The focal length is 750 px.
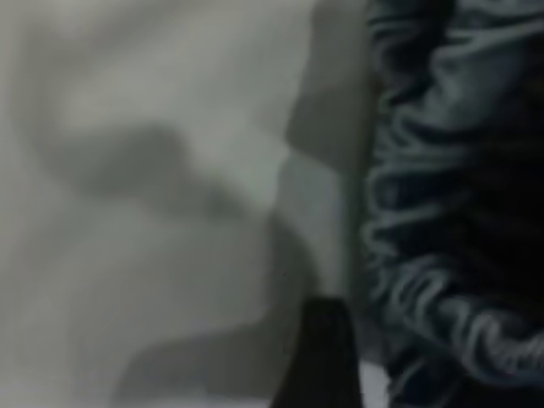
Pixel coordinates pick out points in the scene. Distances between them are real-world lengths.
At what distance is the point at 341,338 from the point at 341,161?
0.033 meters

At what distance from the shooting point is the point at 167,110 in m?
0.110

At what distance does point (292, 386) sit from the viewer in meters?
0.096

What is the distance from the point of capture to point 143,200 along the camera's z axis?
0.112m

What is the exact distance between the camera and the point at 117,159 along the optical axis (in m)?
0.108

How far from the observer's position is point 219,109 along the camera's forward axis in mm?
115

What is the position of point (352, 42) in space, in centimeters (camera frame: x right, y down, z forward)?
(1.3, -2.7, 12.6)

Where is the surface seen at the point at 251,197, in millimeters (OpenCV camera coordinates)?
(-3, -1, 123)

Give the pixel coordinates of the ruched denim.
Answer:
(479, 190)

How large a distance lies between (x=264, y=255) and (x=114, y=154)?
33mm

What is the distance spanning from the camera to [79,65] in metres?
0.102

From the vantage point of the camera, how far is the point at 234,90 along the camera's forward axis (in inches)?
4.55

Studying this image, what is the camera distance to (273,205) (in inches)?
4.94

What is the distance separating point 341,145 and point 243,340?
38mm

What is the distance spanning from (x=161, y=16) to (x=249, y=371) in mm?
63
